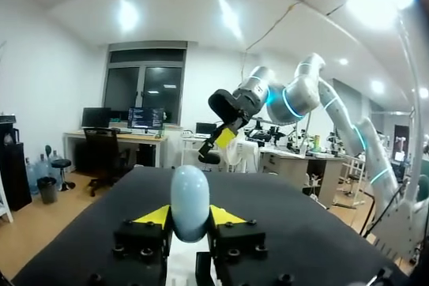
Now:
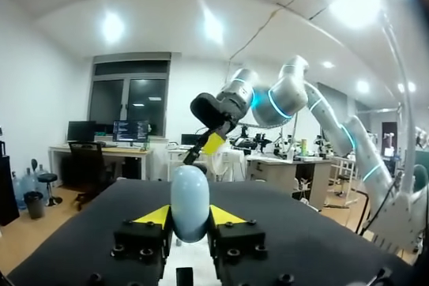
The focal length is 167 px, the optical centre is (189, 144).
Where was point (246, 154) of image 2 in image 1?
[259, 146]
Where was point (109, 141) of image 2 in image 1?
[124, 127]
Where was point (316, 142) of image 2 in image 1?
[329, 139]
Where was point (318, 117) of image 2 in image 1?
[332, 115]
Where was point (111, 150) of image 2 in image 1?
[126, 137]
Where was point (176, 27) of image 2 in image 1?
[193, 16]
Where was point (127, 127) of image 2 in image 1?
[142, 114]
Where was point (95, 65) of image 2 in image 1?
[110, 53]
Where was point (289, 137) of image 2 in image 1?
[303, 131]
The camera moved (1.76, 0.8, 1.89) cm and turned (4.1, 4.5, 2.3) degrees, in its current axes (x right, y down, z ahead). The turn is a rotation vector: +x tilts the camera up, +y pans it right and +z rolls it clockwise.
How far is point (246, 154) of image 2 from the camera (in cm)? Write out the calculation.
Same point in image 1: (259, 146)
Lens distortion: too large to triangulate
Estimated depth ≈ 181.5 cm
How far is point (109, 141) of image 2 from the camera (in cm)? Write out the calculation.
Same point in image 1: (124, 127)
Lens distortion: too large to triangulate
Estimated depth ≈ 247.3 cm
